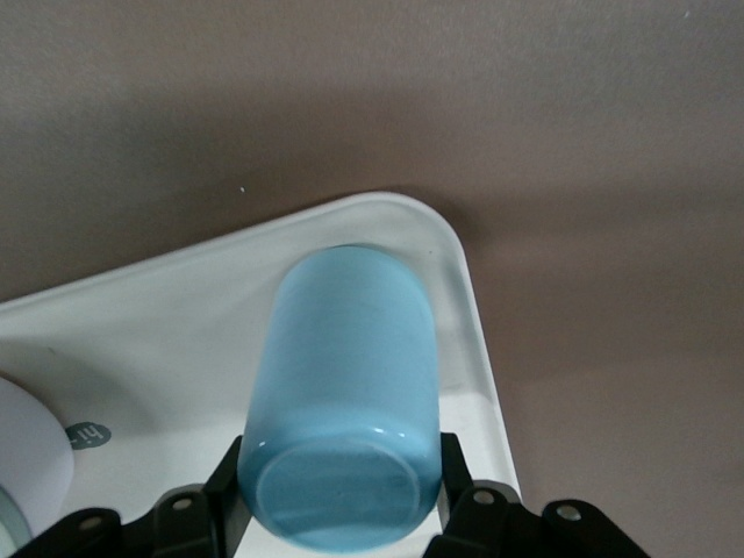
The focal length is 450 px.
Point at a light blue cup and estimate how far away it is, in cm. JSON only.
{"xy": [340, 465], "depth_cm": 12.1}
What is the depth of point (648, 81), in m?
0.159
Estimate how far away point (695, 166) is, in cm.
17.1
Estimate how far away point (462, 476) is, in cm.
12.7
